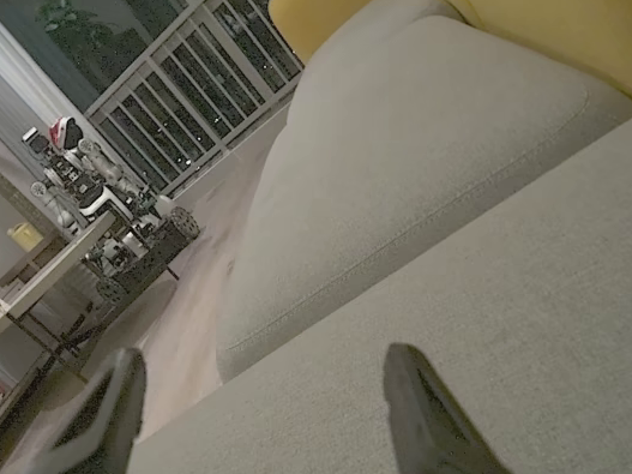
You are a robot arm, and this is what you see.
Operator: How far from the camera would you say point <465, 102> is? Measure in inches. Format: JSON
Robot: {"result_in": 31.3}
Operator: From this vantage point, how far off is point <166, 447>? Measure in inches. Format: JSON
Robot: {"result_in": 20.0}
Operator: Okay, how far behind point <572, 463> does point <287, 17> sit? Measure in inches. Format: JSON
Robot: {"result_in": 105.0}
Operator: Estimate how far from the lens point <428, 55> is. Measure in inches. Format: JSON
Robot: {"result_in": 44.7}
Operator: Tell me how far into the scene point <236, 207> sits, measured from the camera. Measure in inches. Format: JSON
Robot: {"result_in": 127.5}
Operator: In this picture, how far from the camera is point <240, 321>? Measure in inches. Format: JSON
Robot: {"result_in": 29.5}
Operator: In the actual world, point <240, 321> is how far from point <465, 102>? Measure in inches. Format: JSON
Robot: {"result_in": 15.6}
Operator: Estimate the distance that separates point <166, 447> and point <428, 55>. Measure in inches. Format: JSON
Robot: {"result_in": 34.5}
